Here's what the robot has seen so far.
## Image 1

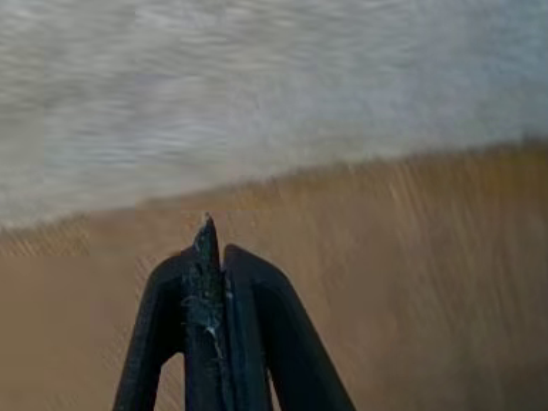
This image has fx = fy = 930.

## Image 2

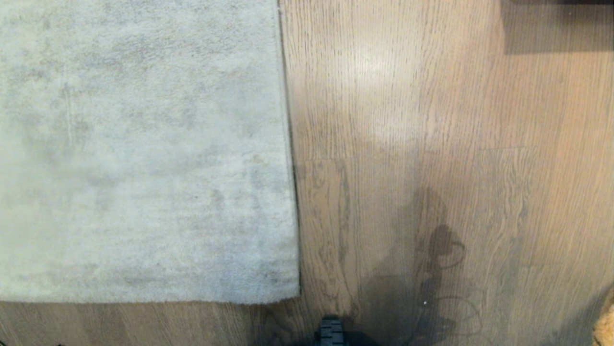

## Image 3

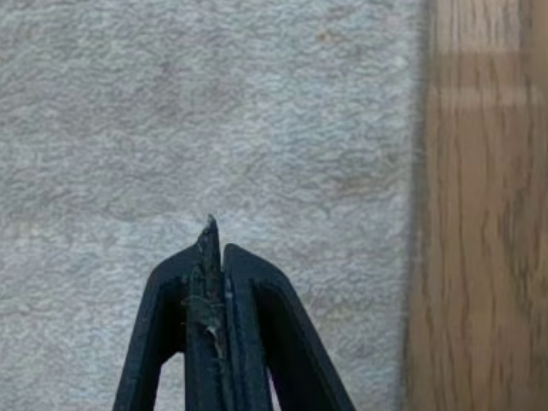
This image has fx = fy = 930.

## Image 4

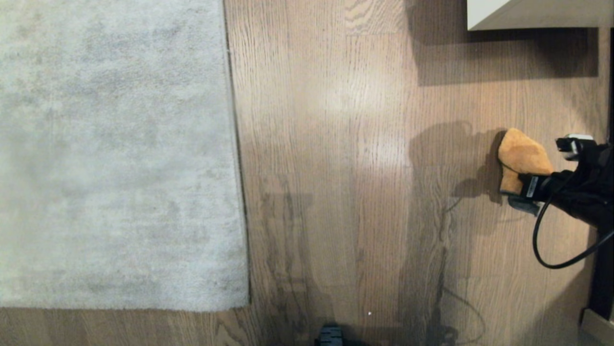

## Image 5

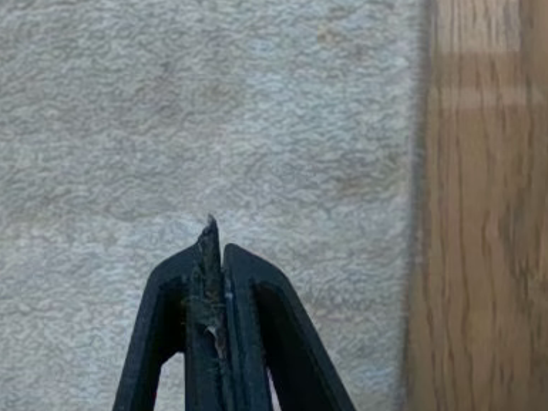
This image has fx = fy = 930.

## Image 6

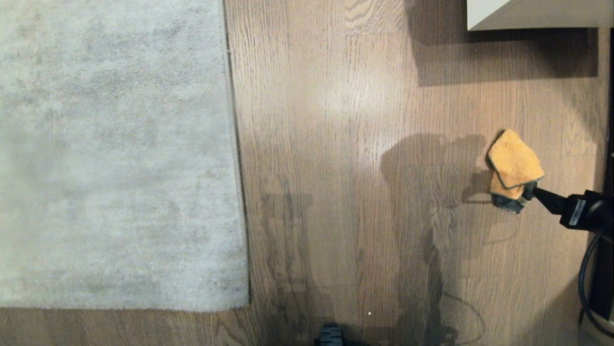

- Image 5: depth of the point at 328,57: 18.8in
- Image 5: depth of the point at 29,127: 18.4in
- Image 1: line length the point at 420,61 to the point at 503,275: 5.7in
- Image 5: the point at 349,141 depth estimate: 19.1in
